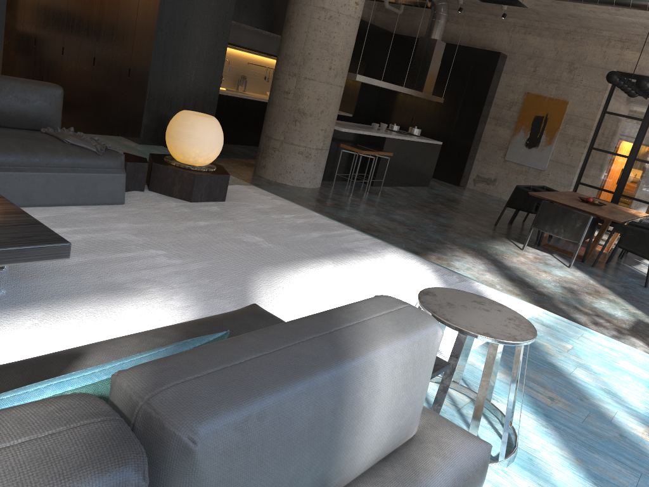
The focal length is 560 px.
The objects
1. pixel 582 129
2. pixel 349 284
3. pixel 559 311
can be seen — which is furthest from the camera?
pixel 582 129

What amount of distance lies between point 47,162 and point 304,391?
307cm

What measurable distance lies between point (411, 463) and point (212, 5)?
6.10 metres

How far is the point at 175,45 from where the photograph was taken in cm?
612

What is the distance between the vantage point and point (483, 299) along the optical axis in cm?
227

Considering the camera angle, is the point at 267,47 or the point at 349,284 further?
the point at 267,47

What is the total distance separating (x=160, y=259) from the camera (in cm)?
314

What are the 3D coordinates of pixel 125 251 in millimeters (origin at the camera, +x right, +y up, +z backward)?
(-1104, -44, -3122)

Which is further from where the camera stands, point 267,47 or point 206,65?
point 267,47

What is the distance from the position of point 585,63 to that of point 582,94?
62 centimetres

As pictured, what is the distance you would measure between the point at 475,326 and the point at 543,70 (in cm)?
1156

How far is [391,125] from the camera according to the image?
36.1 ft

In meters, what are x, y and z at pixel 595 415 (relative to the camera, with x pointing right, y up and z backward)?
(1.25, -0.80, -2.60)

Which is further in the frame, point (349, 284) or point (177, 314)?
point (349, 284)

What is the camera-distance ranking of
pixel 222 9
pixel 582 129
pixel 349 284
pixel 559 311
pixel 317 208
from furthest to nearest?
pixel 582 129, pixel 317 208, pixel 222 9, pixel 559 311, pixel 349 284

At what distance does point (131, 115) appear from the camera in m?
6.25

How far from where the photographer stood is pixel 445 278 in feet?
13.5

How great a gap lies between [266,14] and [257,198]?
6.50 metres

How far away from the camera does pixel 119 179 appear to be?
151 inches

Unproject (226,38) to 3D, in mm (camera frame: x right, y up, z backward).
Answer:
(-1152, 2404, -6612)

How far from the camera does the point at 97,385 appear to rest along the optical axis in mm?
965

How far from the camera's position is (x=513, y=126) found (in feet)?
40.9

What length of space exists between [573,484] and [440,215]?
709 centimetres
